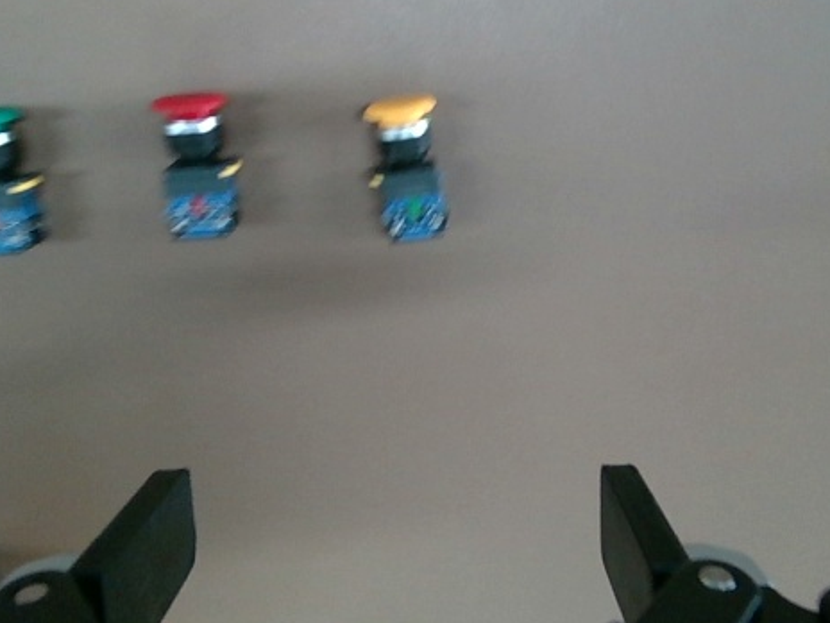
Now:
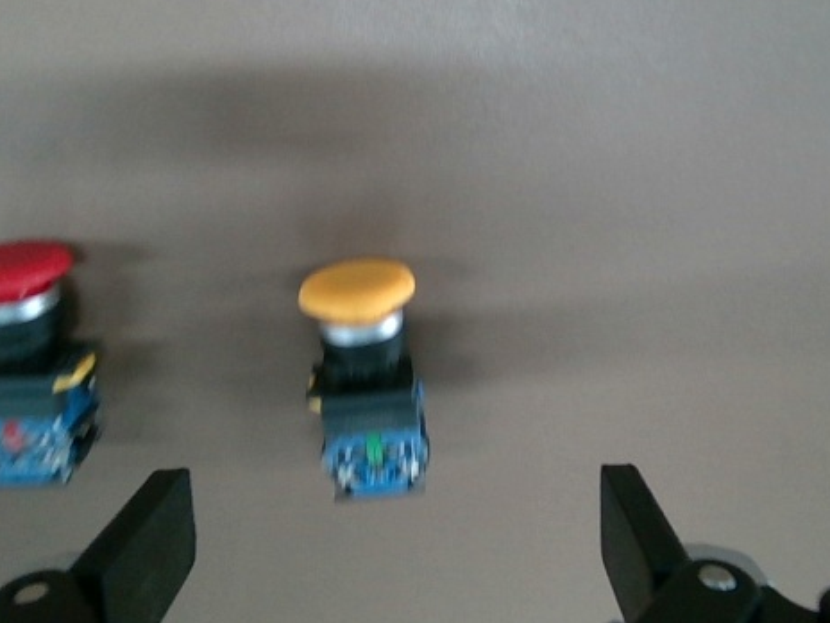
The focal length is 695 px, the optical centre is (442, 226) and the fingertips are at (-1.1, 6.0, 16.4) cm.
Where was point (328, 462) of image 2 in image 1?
[385, 219]
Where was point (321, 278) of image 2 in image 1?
[376, 104]
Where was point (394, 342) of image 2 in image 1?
[423, 139]
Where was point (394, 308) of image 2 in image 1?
[422, 116]
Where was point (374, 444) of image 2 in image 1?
[413, 206]
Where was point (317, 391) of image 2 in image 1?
[377, 174]
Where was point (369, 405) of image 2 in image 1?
[409, 179]
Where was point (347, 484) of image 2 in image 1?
[397, 233]
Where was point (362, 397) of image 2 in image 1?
[404, 174]
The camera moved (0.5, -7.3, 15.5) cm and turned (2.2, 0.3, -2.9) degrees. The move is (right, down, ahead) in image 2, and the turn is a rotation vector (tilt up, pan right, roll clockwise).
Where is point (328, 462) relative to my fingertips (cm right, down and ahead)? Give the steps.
Match in image 1: (385, 219)
Lens distortion: small
Corrected for the turn = (385, 219) rotated by (-2.2, -0.3, 2.9) degrees = (381, 243)
Disparity in y = 243 - 462 = -219 px
Pixels from centre = 243 - 226 = 17 px
Depth = (focal length * move down - pixels from centre * move ahead) / disparity = (695 * (-7.3) - 17 * 15.5) / (-219) = (-5073.5 - 263.5) / (-219) = -5337 / (-219) = 24.4 cm
Right of the camera = (x - centre x) * depth / focal length = (328 - 442) * 24.4 / 695 = -4.0 cm
Down from the camera = (y - centre y) * depth / focal length = (462 - 226) * 24.4 / 695 = 8.3 cm
Offset = (right, down, depth) - fingertips = (-4.0, 8.3, 24.4) - (-1.1, 6.0, 16.4) = (-2.9, 2.3, 8.0) cm
Between the fingers? no
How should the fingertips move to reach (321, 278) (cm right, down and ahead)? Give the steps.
Match in image 1: (376, 104)
Lens distortion: small
Corrected for the turn = (376, 104) rotated by (-2.2, -0.3, 2.9) degrees = (378, 128)
Disparity in y = 128 - 278 = -150 px
Pixels from centre = 128 - 226 = -98 px
Depth = (focal length * move down - pixels from centre * move ahead) / disparity = (695 * (-7.3) - (-98) * 15.5) / (-150) = (-5073.5 - (-1519)) / (-150) = -3554.5 / (-150) = 23.7 cm
Right of the camera = (x - centre x) * depth / focal length = (321 - 442) * 23.7 / 695 = -4.1 cm
Down from the camera = (y - centre y) * depth / focal length = (278 - 226) * 23.7 / 695 = 1.8 cm
Offset = (right, down, depth) - fingertips = (-4.1, 1.8, 23.7) - (-1.1, 6.0, 16.4) = (-3.0, -4.2, 7.3) cm
Between the fingers? no
